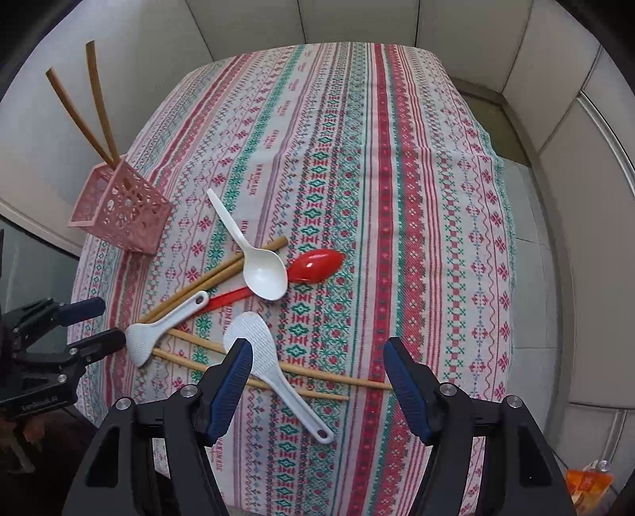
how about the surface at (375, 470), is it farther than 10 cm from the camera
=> yes
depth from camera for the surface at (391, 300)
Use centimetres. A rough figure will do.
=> Maybe 20 cm.
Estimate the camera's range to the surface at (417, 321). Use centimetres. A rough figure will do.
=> Approximately 19 cm.
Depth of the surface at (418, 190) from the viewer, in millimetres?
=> About 222 mm from the camera.
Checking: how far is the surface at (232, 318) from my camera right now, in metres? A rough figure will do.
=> It's about 0.21 m away.
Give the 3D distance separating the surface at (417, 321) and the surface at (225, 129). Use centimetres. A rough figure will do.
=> About 35 cm, straight-line.
